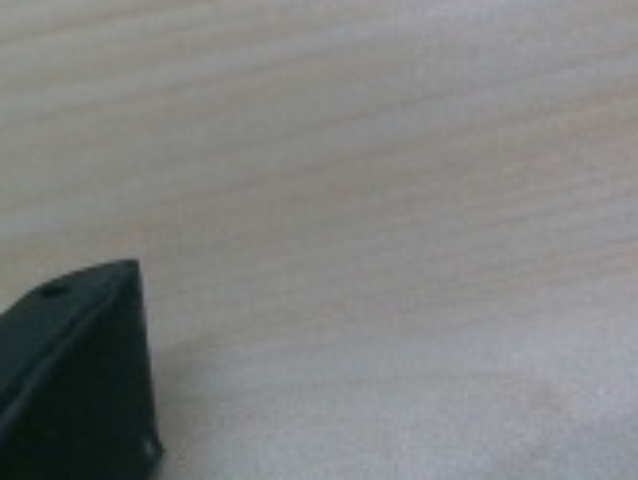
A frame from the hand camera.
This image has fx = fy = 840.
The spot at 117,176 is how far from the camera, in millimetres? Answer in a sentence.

The spot at 117,176 lies at roughly 125 mm from the camera.

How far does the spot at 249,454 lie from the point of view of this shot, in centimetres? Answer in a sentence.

The spot at 249,454 has a depth from the camera of 10.3 cm.

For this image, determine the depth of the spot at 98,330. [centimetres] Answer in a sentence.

The estimated depth of the spot at 98,330 from the camera is 8.1 cm.

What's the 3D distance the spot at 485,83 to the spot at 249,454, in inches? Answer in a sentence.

The Euclidean distance from the spot at 485,83 to the spot at 249,454 measures 2.6 in.

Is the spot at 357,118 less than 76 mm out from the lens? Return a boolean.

False

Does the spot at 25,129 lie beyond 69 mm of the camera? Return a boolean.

True

